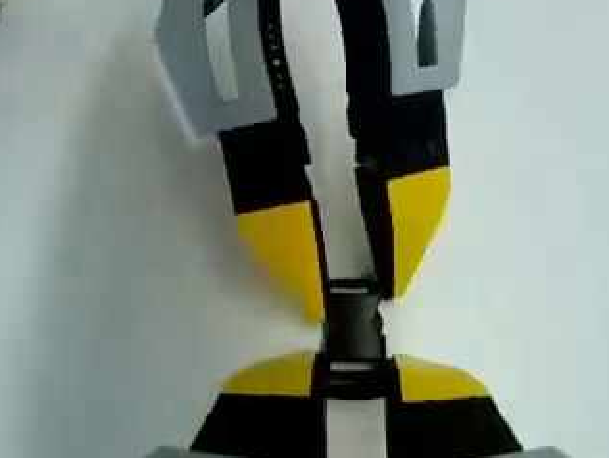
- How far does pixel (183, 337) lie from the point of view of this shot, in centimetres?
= 14
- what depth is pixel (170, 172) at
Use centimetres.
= 17
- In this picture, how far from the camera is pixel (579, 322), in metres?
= 0.14
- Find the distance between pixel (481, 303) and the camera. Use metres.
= 0.15
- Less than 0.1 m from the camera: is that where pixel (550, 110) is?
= no
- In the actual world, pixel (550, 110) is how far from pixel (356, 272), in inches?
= 6
